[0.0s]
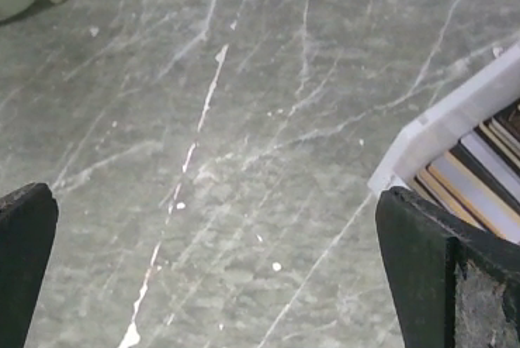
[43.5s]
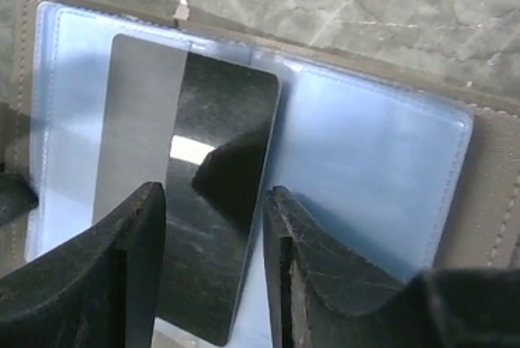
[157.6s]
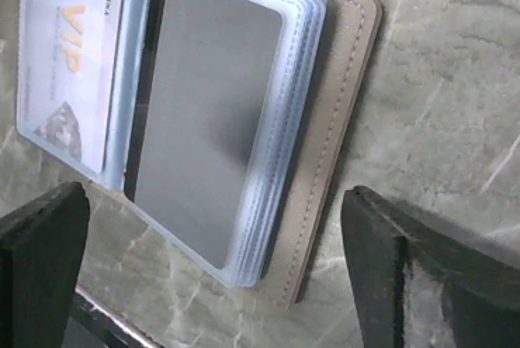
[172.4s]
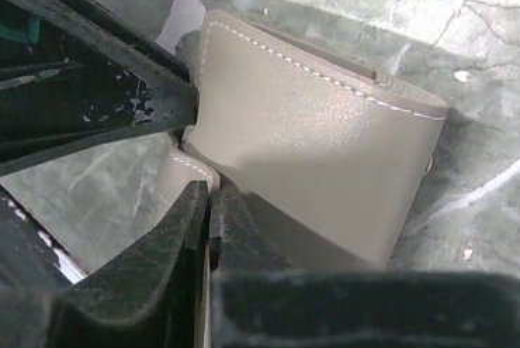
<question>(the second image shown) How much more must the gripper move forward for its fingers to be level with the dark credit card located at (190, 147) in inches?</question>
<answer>0.6 inches</answer>
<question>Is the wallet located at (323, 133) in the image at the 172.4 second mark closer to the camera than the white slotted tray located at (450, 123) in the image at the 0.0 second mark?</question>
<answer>yep</answer>
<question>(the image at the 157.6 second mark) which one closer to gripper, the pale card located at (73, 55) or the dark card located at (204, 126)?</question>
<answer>the dark card</answer>
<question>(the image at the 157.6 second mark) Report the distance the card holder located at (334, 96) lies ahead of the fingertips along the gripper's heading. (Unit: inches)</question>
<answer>0.9 inches</answer>
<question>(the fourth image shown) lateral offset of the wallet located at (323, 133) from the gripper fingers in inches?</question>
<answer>0.9 inches right</answer>
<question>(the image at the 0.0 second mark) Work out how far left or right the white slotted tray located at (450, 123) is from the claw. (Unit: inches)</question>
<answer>6.4 inches right</answer>
